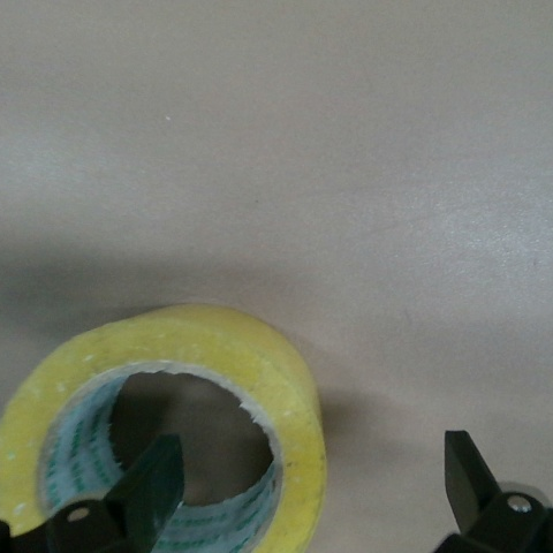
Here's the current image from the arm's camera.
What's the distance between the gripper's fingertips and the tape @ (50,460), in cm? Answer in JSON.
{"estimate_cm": 9}
